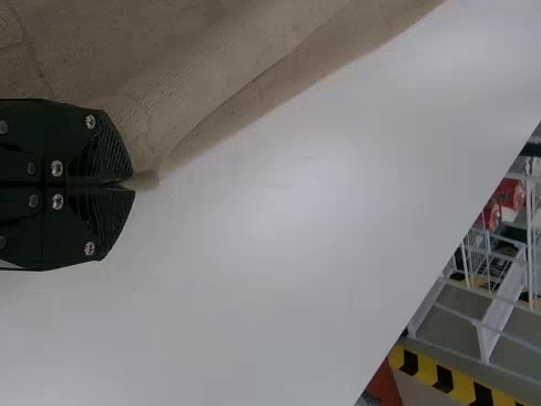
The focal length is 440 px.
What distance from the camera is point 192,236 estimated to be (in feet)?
1.163

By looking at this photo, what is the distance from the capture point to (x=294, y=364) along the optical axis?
1.559 feet

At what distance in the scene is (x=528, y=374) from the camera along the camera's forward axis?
2.037 m

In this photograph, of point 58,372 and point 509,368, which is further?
point 509,368

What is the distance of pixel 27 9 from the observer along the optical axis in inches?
9.84

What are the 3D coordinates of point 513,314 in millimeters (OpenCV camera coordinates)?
(1292, 593, 2307)

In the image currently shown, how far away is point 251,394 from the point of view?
0.435m

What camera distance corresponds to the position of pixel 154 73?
0.297 meters

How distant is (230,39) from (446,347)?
2.318m

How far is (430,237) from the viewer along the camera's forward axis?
659mm

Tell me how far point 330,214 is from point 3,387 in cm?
32.3

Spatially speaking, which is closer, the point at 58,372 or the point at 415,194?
the point at 58,372

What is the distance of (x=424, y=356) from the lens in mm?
2290

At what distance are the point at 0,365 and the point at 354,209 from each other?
36.4 centimetres

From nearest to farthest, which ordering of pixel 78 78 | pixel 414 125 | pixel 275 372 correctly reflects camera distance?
pixel 78 78, pixel 275 372, pixel 414 125

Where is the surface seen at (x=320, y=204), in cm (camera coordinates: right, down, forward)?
(5.3, 0.1, 46.3)

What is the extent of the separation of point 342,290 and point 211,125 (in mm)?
273
